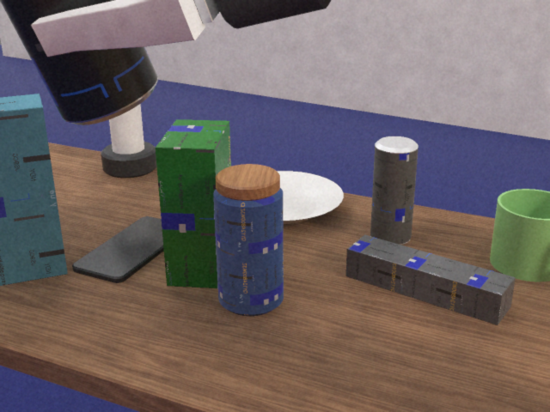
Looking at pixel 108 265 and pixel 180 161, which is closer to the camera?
pixel 180 161

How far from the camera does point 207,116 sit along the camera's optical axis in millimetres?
4484

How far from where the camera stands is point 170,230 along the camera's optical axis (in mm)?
807

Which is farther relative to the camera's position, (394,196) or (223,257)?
(394,196)

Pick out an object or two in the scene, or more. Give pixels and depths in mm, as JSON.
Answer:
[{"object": "phone", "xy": [124, 251], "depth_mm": 900}, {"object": "box", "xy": [191, 198], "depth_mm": 788}]

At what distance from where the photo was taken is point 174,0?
0.34m

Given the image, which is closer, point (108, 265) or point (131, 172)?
point (108, 265)

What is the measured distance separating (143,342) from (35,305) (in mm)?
151

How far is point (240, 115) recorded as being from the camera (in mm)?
4494

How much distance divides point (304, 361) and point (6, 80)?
203.26 inches

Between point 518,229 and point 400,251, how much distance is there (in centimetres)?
13.7

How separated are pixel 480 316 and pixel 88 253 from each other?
1.558ft

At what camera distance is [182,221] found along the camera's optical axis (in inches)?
31.52

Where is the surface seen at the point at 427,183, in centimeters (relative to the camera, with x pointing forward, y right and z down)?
(348.0, 73.8, -11.0)

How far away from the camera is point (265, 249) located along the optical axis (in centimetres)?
74.5

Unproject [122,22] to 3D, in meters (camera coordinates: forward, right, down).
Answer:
(0.362, -0.077, -0.092)

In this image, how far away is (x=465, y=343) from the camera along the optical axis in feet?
2.40

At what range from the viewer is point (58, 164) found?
1200 millimetres
